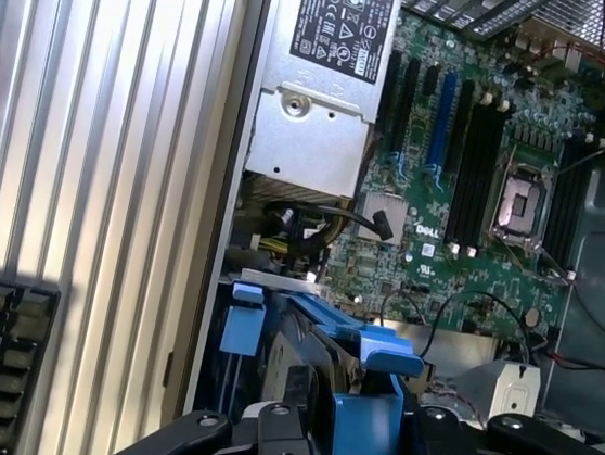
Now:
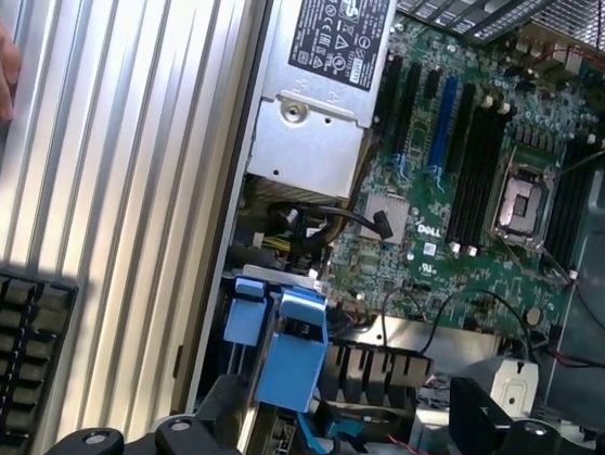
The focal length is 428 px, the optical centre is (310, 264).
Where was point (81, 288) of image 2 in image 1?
[64, 293]
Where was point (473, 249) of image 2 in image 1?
[472, 249]
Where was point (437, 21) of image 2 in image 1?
[436, 15]
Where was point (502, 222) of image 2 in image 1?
[501, 222]
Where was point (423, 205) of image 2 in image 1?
[421, 205]
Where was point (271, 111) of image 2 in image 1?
[271, 104]
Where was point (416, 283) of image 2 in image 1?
[415, 285]
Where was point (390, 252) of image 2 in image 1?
[389, 253]
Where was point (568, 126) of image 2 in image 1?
[566, 125]
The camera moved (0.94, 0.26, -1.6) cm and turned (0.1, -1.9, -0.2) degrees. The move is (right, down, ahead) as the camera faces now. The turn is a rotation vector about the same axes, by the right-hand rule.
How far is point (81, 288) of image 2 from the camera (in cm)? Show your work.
Same point in image 1: (64, 293)
Lens distortion: small
With the camera's turn undone = (64, 293) rotated by (-0.1, 1.9, 0.2) degrees = (82, 292)
Parallax in y = 292 - 288 = 4 px, too small to triangulate
Estimated depth ≈ 38.1 cm
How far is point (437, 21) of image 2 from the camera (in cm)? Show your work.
Same point in image 1: (436, 15)
Lens distortion: small
With the camera's turn undone = (436, 15) rotated by (-0.1, 1.9, 0.2) degrees = (452, 14)
Parallax in x = 452 - 437 = 15 px
Pixels from centre = 452 - 310 = 142 px
Depth = (focal length · move right - pixels from centre · move ahead) / parallax = (428 · 0.94 - 142 · (-1.6)) / 15 = (402.32 - (-227.2)) / 15 = 629.52 / 15 = 42.0 cm
